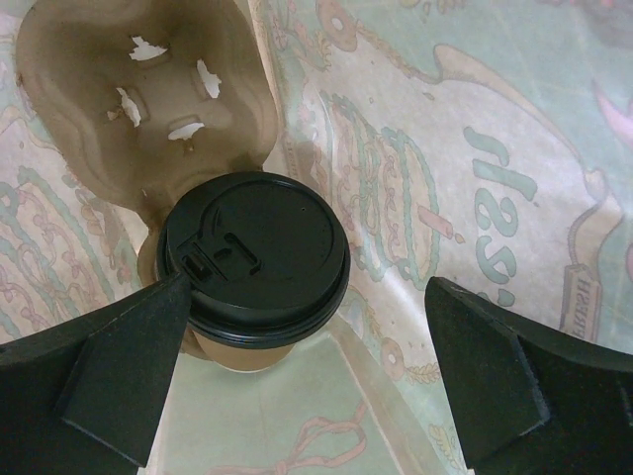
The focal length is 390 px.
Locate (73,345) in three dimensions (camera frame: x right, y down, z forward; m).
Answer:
(-0.049, 0.022, 0.079)

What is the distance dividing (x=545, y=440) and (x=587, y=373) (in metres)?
0.021

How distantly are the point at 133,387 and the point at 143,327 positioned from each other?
1.6 cm

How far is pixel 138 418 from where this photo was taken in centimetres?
10.6

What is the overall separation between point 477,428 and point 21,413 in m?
0.104

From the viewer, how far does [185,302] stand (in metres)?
0.144

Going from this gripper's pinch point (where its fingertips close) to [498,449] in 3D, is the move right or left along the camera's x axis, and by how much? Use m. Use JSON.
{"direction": "right", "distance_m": 0.047}

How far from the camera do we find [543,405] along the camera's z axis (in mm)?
75

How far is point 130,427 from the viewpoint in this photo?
100 mm

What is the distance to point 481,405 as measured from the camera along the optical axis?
0.102 meters

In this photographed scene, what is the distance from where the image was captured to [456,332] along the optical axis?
0.392 ft

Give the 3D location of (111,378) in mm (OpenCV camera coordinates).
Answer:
(-48, 34, 91)

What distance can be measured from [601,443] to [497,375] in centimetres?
3.1

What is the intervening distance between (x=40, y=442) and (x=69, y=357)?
0.015m

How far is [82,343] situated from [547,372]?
9.4cm

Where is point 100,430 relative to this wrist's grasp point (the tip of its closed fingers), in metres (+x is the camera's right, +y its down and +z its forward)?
(-0.045, 0.025, -0.063)

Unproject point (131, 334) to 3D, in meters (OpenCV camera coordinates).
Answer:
(-0.048, 0.026, 0.101)

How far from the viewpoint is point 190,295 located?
14.8 cm

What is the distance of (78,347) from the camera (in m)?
0.079

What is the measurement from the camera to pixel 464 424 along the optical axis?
0.113 metres
